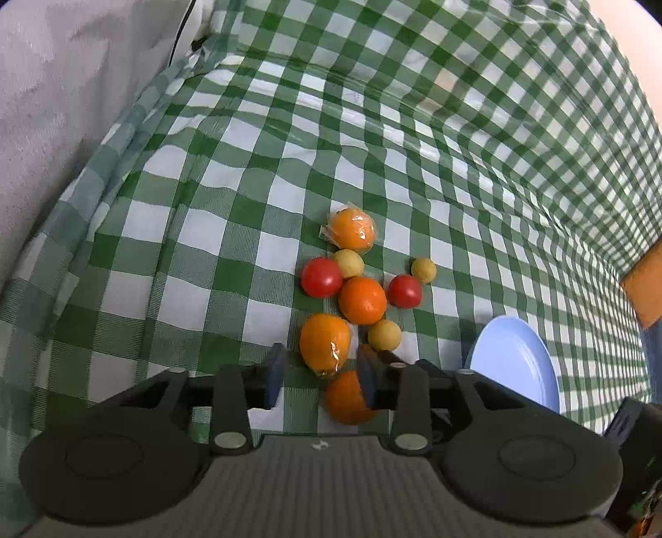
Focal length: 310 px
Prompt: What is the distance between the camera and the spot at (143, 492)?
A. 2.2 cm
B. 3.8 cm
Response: B

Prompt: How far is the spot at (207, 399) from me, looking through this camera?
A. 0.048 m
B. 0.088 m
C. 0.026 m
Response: B

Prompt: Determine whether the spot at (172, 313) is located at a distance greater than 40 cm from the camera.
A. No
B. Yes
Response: A

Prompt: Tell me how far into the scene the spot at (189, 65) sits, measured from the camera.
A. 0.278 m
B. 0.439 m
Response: A

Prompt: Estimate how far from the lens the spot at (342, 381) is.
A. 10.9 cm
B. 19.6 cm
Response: B

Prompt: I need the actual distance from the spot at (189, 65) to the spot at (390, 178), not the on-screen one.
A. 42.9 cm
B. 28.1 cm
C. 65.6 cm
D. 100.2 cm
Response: B

